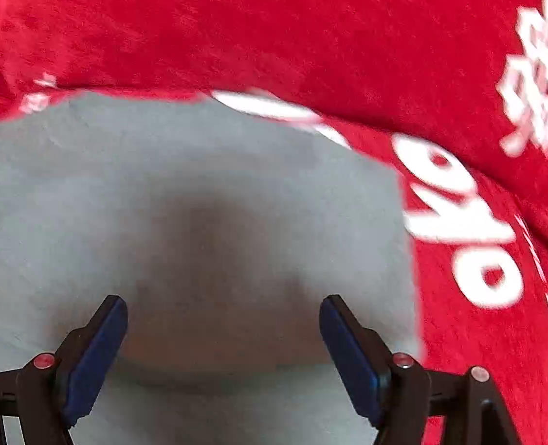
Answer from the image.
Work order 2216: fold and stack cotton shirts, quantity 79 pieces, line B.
Is it point <338, 134> or point <307, 217> that's closer to the camera?
point <307, 217>
Where along the depth axis is point <397, 429>, counting from the camera? Give it in cm.
roughly 5.3 cm
Quick sanity check: the garment at <156, 191> more than 10 cm out from the camera? Write 1 for yes and 0 for no.
1
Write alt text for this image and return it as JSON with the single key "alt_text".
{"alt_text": "Two dark gripper fingers over a grey piece of fabric on a red and white surface"}
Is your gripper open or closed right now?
It's open
If you measured from the camera, how much farther would point <191, 138> be than point <12, 204>? Give it in cm.
roughly 6.3 cm
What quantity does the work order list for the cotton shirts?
79 pieces
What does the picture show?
Seen from your wrist camera, a smooth grey cloth with rounded corners lies on a red fabric with white patterns, with your two dark fingers in the foreground.
